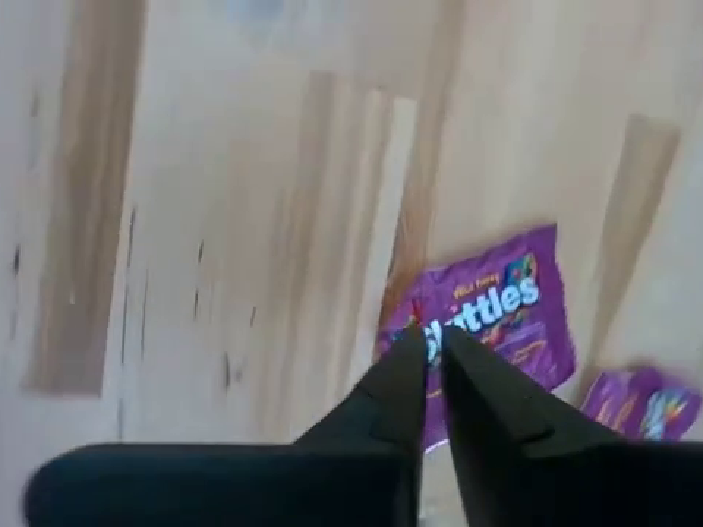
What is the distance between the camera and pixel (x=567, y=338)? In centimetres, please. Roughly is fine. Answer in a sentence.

From the viewpoint of this photo, pixel (x=567, y=338) is 20 centimetres away.

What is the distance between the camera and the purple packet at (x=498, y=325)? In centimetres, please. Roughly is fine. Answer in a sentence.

From the viewpoint of this photo, the purple packet at (x=498, y=325) is 19 centimetres away.

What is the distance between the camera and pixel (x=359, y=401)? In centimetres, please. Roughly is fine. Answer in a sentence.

From the viewpoint of this photo, pixel (x=359, y=401) is 7 centimetres away.

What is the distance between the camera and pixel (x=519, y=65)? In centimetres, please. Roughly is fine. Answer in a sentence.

From the viewpoint of this photo, pixel (x=519, y=65) is 17 centimetres away.

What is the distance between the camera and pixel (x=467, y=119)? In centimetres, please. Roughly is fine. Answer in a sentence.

From the viewpoint of this photo, pixel (x=467, y=119) is 17 centimetres away.

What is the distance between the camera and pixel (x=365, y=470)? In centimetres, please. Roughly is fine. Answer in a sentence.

From the viewpoint of this photo, pixel (x=365, y=470) is 3 centimetres away.

